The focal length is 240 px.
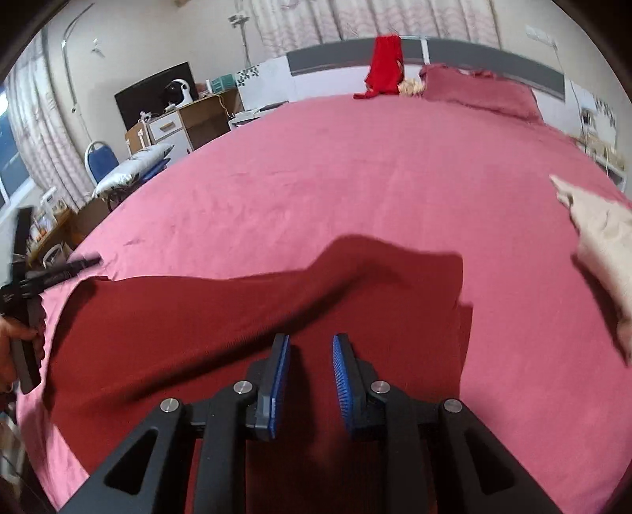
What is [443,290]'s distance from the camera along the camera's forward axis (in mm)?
147

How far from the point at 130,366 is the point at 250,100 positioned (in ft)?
6.870

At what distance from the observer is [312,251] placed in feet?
0.692

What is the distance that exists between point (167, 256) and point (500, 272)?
34.8 centimetres

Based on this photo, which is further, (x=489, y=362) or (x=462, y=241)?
(x=462, y=241)

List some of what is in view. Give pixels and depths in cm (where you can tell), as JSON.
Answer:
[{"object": "beige garment", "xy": [604, 237]}, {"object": "bright red cloth", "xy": [385, 63]}, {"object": "blue chair", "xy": [101, 158]}, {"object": "maroon pillow", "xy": [474, 91]}, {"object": "pink bed sheet", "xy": [336, 178], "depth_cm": 30.6}, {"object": "dark red garment", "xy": [221, 316], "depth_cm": 15.3}]

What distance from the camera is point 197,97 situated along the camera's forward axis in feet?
4.822

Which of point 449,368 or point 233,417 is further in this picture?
point 449,368

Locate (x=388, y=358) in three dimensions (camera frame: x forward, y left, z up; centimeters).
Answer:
(11.8, -4.1, -4.3)

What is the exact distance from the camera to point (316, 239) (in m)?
0.222

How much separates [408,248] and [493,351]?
104 millimetres

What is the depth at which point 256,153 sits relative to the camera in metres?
0.486

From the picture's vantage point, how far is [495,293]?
0.472 feet

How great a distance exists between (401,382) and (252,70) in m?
2.104

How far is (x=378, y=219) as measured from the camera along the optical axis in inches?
8.86

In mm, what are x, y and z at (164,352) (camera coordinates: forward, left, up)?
(137, 97, -51)

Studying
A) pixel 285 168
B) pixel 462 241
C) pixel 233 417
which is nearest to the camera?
pixel 233 417

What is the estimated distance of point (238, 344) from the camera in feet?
0.433
